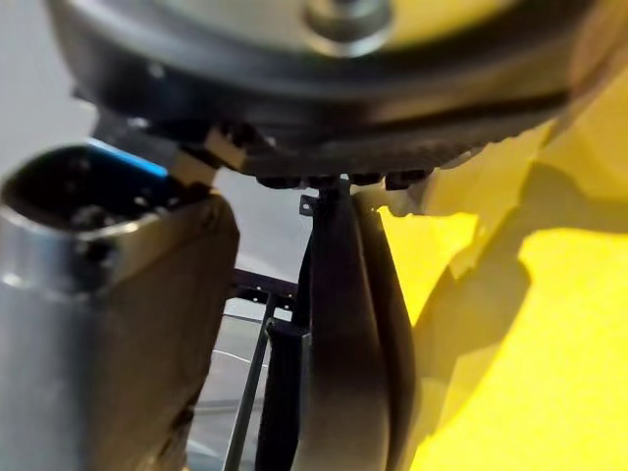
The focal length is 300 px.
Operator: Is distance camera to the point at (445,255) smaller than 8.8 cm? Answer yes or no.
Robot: No
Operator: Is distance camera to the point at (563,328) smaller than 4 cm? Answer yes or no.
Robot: No
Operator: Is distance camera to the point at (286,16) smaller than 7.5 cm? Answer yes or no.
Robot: Yes
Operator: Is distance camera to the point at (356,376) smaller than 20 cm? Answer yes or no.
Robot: Yes
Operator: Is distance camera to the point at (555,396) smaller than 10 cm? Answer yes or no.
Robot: Yes
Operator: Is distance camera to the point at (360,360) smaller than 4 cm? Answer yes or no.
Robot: No
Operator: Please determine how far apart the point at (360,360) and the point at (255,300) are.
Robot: 46 cm
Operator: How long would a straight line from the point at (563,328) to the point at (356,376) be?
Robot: 6 cm
